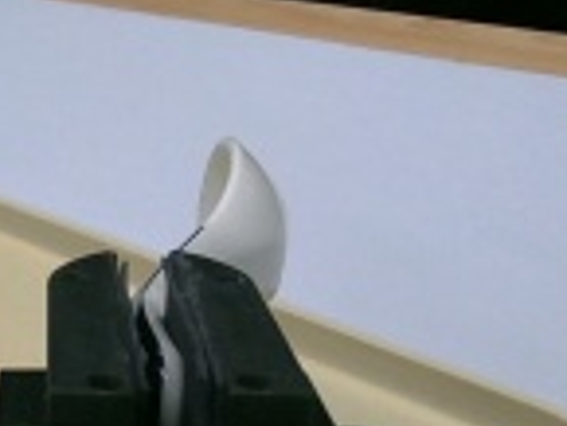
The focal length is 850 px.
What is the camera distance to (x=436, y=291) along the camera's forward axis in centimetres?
31.8

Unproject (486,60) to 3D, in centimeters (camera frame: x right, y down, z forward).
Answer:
(10.5, -8.1, 51.0)

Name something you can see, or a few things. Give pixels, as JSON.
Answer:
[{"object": "white spoon", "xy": [240, 205]}]

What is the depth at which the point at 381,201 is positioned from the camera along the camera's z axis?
367 mm

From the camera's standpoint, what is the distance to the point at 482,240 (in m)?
0.342

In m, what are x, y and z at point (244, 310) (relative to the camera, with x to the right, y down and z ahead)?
(-0.004, 0.011, 0.095)

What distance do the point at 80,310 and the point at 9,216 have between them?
0.906 ft

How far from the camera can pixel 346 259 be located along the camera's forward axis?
334 mm

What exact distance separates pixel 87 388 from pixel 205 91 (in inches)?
15.57

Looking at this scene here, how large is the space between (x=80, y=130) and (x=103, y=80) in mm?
60

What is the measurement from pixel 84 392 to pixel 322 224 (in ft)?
0.919

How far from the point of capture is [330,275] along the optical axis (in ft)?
1.072

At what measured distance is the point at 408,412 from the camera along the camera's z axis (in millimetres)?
265

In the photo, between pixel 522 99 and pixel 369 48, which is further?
pixel 369 48

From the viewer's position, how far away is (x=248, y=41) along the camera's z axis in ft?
1.688

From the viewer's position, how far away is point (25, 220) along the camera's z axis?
1.144 ft

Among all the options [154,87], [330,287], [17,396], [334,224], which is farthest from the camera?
[154,87]

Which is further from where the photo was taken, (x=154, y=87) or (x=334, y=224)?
(x=154, y=87)
